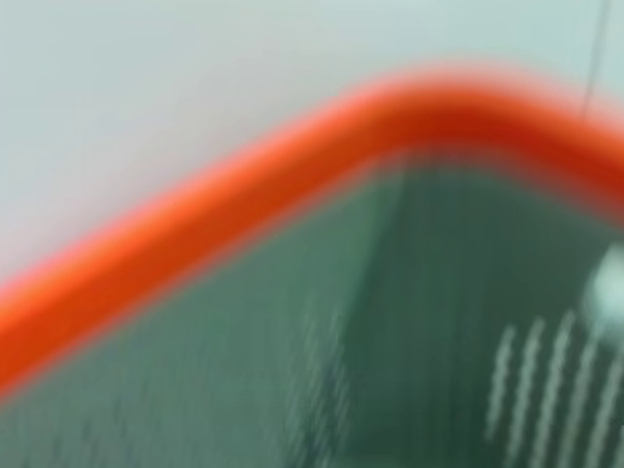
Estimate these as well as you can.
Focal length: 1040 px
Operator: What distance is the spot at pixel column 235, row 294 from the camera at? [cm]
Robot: 31.6 centimetres
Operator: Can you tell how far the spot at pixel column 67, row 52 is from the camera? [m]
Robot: 0.262 metres
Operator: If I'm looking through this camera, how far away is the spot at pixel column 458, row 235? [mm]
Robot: 340 millimetres
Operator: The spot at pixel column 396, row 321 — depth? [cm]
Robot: 36.7 centimetres
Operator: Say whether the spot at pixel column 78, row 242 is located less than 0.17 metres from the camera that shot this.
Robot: nope
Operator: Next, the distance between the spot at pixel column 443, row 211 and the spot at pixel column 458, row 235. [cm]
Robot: 1.0 centimetres
